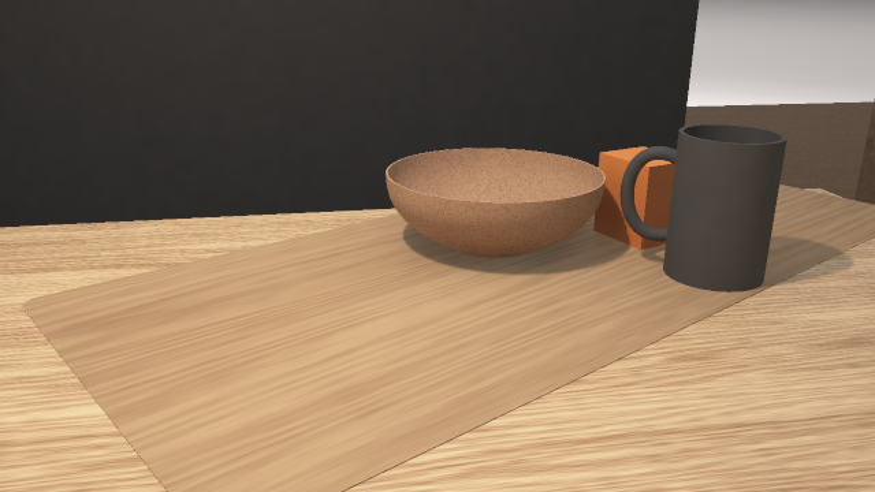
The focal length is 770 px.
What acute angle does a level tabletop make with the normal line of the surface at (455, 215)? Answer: around 11 degrees
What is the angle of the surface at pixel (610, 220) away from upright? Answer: around 0 degrees
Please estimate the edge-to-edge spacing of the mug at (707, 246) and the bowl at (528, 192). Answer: around 0.5 inches
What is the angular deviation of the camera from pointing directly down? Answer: around 70 degrees
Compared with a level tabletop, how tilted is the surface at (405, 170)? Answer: around 82 degrees
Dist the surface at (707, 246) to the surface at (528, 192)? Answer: around 7.4 inches
